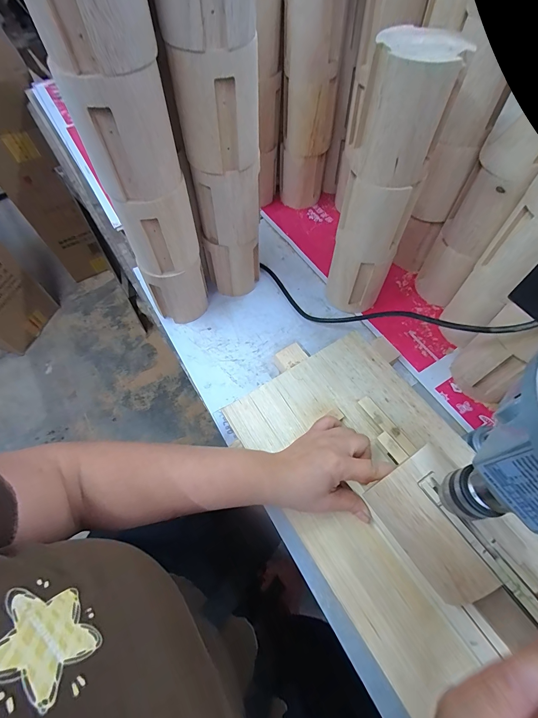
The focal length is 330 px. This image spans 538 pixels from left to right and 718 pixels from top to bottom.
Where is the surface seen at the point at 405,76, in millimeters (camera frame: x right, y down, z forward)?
(109, -225, 261)

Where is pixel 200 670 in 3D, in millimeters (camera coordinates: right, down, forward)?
(-40, 179, 188)

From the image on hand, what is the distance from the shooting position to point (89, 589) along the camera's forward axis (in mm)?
175

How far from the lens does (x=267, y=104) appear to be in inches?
19.54

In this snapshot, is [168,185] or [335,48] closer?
[168,185]

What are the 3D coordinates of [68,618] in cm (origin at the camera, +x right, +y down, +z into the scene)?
(-9.7, 12.5, 15.8)

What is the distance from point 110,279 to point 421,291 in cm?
136.0

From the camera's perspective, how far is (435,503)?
0.256m

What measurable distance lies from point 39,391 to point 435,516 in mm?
1425

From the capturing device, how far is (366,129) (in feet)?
1.042

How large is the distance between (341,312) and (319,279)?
0.080m

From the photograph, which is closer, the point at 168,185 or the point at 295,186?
the point at 168,185

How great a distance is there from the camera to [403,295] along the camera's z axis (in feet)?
1.702

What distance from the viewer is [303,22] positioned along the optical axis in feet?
1.367

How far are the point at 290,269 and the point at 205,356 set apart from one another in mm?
213

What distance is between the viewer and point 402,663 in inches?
10.77

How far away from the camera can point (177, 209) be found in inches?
13.93

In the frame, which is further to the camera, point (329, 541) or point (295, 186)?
point (295, 186)

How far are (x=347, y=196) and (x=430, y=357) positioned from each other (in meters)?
0.245

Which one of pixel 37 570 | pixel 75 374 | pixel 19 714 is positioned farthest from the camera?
pixel 75 374

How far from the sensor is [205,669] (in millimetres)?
192

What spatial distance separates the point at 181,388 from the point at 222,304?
0.744 meters

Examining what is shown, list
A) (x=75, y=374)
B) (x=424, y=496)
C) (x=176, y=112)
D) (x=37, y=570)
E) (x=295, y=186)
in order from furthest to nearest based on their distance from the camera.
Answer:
1. (x=75, y=374)
2. (x=295, y=186)
3. (x=176, y=112)
4. (x=424, y=496)
5. (x=37, y=570)
